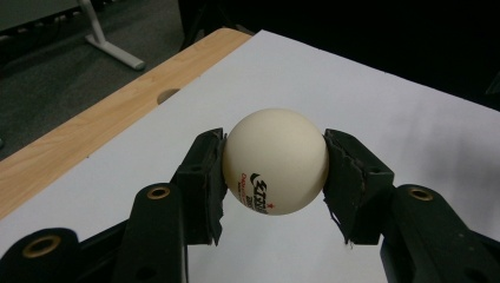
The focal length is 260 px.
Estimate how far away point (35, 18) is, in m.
1.37
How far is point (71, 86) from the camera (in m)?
1.36
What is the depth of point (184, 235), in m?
0.06
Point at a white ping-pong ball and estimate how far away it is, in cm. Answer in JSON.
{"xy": [276, 185], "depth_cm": 7.9}
